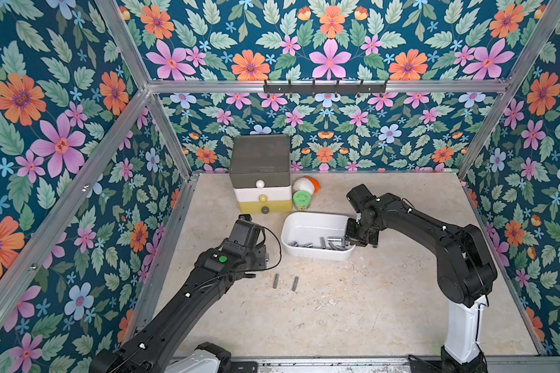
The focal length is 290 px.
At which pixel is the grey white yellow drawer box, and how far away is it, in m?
(260, 171), 0.942 m
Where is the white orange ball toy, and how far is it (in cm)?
(307, 183), 110.9 cm
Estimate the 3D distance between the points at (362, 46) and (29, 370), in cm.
111.9
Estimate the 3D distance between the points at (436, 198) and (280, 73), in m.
0.75
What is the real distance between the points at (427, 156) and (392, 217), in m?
0.66
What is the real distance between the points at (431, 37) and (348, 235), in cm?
63.3
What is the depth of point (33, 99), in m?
0.59
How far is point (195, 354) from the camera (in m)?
0.62
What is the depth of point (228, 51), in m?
0.87
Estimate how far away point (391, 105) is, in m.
1.03
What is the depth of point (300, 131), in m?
1.11
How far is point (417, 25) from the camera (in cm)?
81.8
